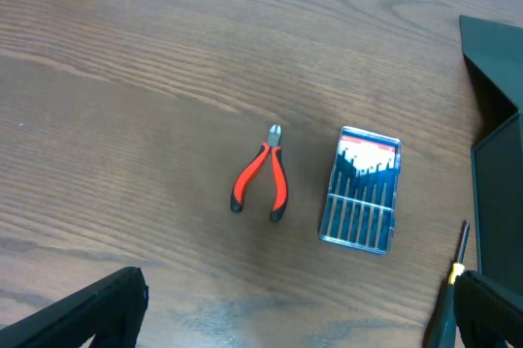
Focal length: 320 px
Imagine someone sliding the black-handled screwdriver at 441,334 over to the pliers at 270,146. Right or left, in the image?
left

Is the pliers at 270,146 down or up from the black-handled screwdriver at 441,334, going by the image?
up

In the direction the gripper is pointing, would moving 0.068 m take the fingertips beyond the black-handled screwdriver at 441,334? (Y/N)
N

